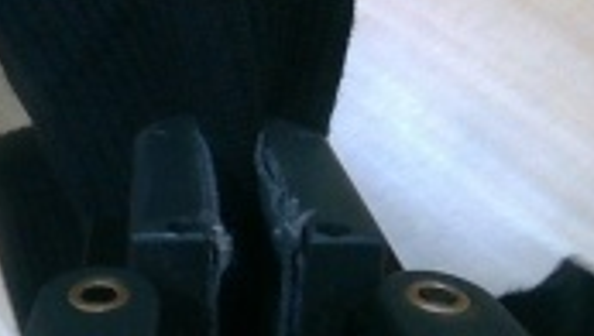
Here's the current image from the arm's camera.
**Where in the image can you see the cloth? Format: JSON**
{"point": [193, 8]}

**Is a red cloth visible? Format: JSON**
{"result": false}

